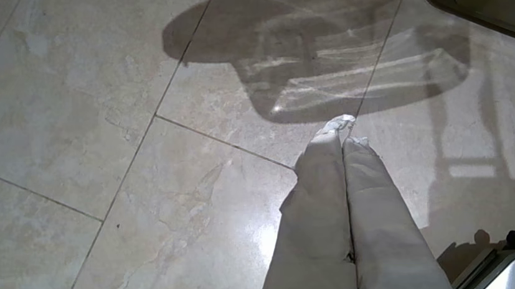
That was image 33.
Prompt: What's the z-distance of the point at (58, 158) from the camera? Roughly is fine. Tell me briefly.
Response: About 75 centimeters.

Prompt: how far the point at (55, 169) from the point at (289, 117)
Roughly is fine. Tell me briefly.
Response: About 42 centimeters, straight-line.

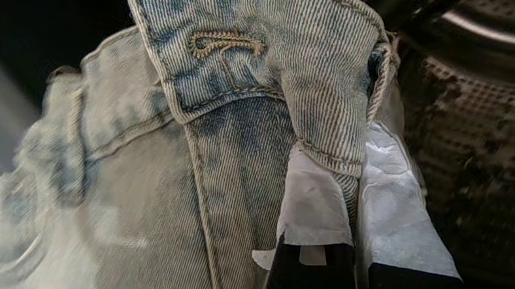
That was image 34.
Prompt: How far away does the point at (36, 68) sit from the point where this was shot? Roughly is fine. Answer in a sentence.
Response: I'd estimate 25 centimeters.

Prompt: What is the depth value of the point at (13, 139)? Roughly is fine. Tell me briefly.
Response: Estimated at 31 centimeters.

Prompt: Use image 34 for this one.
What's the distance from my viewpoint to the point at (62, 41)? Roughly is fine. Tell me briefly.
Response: Around 26 centimeters.

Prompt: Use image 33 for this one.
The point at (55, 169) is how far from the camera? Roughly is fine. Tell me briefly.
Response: Depth: 75 centimeters.

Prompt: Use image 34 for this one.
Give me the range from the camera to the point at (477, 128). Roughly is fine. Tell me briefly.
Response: Estimated at 48 centimeters.

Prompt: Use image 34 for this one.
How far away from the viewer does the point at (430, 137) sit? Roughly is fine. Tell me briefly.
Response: Around 48 centimeters.

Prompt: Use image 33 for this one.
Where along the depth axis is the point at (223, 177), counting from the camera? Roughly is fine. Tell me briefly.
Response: Approximately 71 centimeters.

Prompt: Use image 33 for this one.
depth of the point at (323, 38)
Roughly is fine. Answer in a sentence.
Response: Its depth is about 76 centimeters.

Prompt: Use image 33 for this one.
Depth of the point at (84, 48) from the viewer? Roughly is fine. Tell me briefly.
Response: Around 80 centimeters.

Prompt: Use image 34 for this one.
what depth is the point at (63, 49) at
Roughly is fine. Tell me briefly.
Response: About 26 centimeters from the camera.

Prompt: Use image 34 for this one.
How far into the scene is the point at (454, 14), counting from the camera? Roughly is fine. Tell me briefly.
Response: 58 centimeters, roughly.

